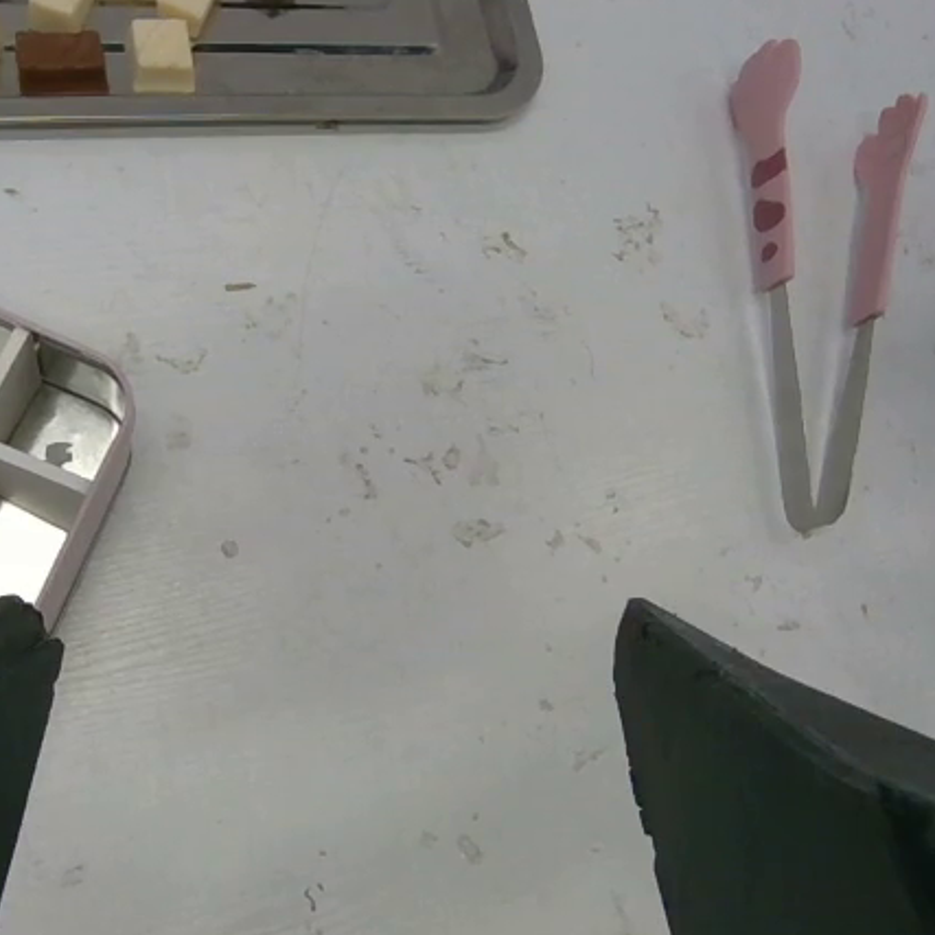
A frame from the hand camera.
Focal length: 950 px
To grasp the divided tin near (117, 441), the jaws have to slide left.
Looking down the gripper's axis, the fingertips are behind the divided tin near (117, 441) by 12.9 cm.
